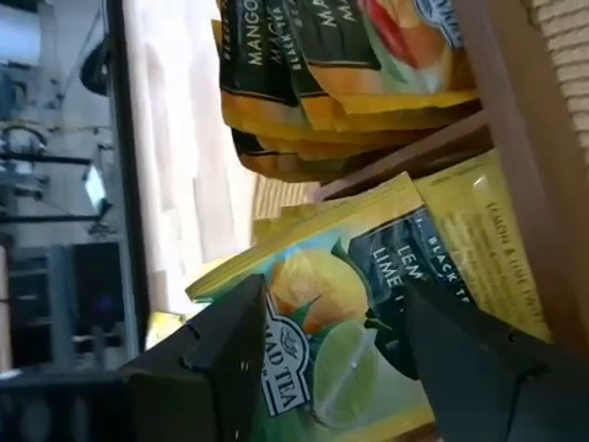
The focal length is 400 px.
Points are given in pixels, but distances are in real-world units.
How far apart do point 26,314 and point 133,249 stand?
260.7 cm

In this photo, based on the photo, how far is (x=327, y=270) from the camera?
11.2cm

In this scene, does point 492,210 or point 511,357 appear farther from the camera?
point 492,210

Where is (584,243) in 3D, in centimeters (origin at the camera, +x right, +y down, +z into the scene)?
(7.4, 0.6, 9.9)

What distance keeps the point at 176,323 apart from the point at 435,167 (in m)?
0.304

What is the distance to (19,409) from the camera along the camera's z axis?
0.037m

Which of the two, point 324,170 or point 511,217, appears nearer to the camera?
point 511,217

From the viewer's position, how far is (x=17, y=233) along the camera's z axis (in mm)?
3059

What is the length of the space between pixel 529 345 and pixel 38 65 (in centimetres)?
597.4

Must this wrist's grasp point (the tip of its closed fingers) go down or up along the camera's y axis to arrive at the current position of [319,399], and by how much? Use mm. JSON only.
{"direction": "down", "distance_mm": 28}

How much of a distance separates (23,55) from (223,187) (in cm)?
581.9

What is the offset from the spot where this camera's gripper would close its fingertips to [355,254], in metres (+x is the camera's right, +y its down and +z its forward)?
(0.004, -0.011, 0.003)

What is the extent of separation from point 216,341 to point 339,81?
0.067 meters

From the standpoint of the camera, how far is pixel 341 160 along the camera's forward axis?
0.410 feet

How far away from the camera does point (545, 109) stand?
108 mm

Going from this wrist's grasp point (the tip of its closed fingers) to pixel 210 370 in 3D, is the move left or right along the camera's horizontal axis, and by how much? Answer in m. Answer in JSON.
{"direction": "left", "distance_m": 0.026}

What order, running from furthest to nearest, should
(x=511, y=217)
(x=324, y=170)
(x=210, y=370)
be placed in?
(x=324, y=170) → (x=511, y=217) → (x=210, y=370)

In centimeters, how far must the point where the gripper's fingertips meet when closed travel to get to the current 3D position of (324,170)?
4.0

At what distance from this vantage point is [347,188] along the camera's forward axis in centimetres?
13.4

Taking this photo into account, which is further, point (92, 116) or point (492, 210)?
point (92, 116)

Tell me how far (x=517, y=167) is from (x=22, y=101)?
5.688 m

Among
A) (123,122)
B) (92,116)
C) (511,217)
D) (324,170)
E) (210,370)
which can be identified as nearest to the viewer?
(210,370)

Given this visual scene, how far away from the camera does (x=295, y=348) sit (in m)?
0.109

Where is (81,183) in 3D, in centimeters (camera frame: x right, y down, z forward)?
(-182.3, -32.1, 343.3)

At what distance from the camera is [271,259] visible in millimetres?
117

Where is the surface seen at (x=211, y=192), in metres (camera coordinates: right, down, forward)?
(-0.065, -0.023, 0.316)

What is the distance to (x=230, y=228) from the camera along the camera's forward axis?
11.62 inches
